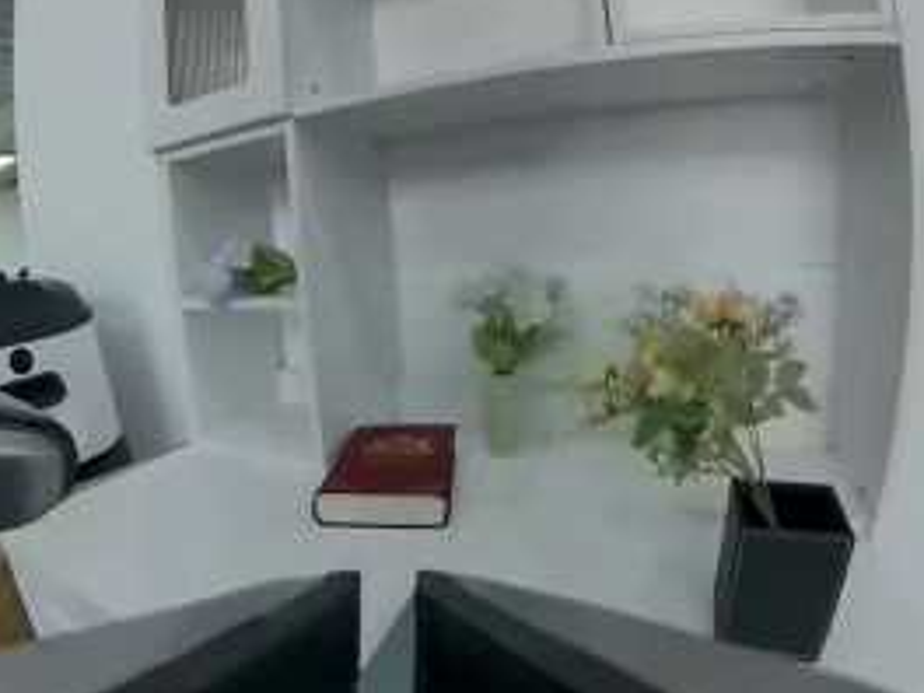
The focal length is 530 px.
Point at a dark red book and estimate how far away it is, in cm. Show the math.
Position in the image: (390, 477)
Edges: (330, 476), (453, 476)
Apparent span = 453 − 330 = 123 px
Real span ≈ 15.3 cm
Distance = focal length × real span / apparent span = 530 × 15.3 / 123 = 65.9 cm
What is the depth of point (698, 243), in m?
0.69
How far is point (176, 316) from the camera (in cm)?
85.5
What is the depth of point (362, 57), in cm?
82.4
